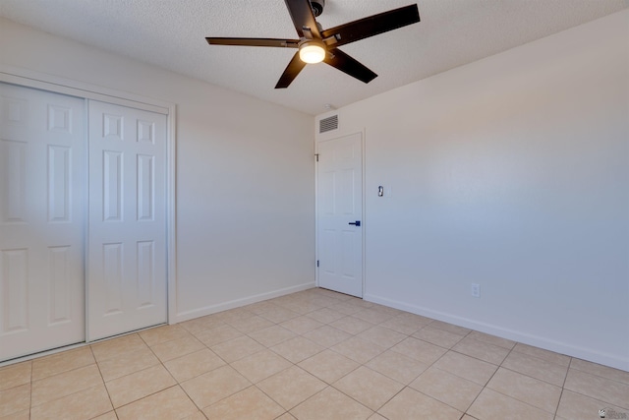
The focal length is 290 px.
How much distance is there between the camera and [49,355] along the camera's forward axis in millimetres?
2242

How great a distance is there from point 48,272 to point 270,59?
250cm

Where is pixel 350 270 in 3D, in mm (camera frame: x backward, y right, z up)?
(-3775, 459, -780)

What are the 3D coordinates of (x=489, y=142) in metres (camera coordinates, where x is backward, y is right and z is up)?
(-2.63, 1.56, 0.60)

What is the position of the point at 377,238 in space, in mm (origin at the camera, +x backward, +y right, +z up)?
(-3461, 744, -335)

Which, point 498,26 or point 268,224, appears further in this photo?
point 268,224

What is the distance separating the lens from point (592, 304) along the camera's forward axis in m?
2.16

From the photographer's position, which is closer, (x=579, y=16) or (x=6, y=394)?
(x=6, y=394)

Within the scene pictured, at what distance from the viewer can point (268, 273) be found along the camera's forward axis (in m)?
3.67

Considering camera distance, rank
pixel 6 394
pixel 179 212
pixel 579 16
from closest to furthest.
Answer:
pixel 6 394, pixel 579 16, pixel 179 212

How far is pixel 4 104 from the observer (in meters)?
2.12

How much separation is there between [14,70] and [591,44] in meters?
4.19

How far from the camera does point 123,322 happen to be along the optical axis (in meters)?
2.61

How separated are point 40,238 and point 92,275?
459 mm

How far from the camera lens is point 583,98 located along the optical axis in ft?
7.19

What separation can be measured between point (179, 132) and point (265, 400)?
247 cm

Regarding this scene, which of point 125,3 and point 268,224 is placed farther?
point 268,224

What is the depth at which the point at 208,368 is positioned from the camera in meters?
2.08

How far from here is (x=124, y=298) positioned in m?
2.61

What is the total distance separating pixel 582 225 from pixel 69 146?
158 inches

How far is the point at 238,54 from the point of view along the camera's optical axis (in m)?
2.56

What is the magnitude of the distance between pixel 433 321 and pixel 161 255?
2.74 m

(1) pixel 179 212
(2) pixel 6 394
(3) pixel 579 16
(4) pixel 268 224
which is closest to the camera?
(2) pixel 6 394
